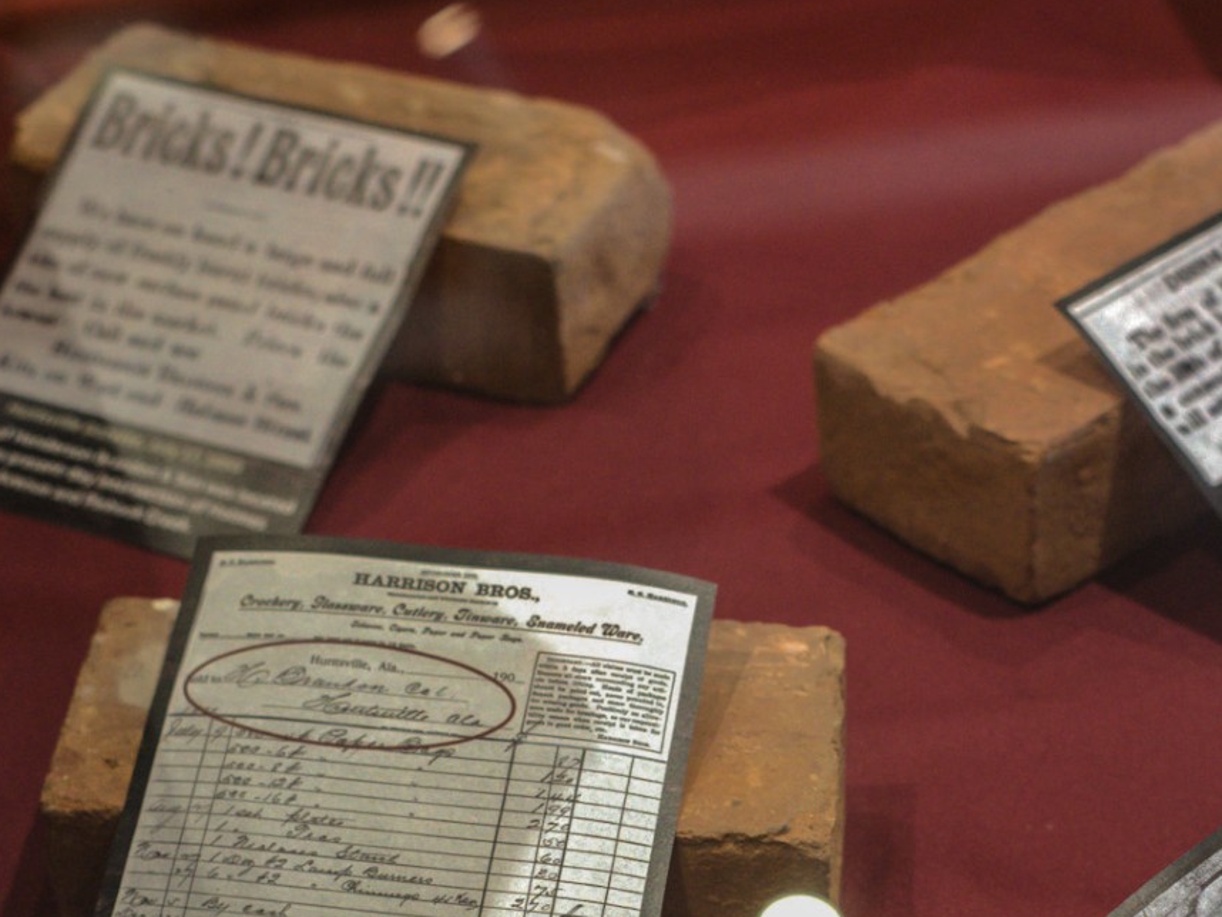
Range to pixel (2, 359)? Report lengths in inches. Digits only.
42.7
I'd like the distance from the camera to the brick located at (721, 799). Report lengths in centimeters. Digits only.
93.3
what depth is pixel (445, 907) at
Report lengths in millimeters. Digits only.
879
